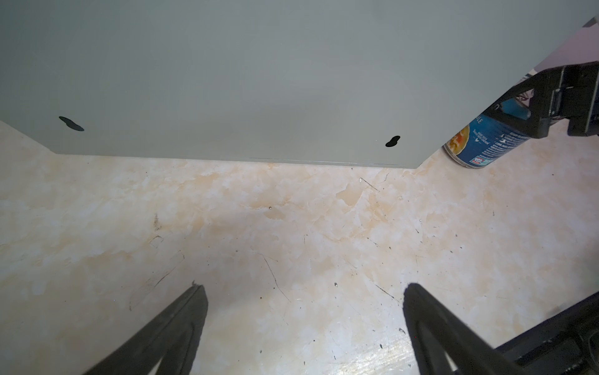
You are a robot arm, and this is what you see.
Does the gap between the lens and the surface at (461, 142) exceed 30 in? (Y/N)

N

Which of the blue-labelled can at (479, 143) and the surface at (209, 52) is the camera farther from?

The blue-labelled can at (479, 143)

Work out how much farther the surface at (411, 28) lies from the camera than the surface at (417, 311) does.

2.6 in

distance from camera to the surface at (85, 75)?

7.1 in

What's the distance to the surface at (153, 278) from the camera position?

9.5 in

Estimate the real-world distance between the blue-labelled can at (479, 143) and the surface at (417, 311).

12.7 in

